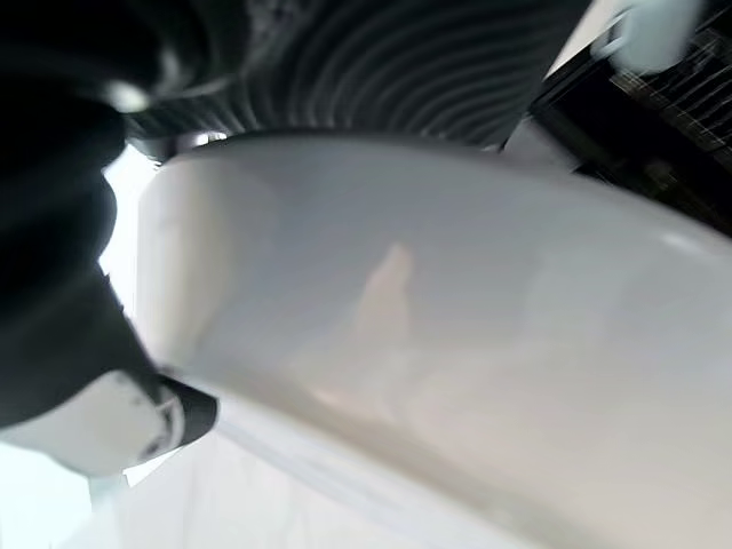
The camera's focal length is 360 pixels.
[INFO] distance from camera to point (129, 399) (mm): 68
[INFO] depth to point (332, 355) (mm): 70
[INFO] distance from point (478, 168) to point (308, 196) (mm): 30
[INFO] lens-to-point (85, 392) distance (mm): 62
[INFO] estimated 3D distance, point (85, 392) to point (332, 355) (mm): 43
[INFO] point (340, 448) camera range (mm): 72
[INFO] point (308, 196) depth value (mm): 66
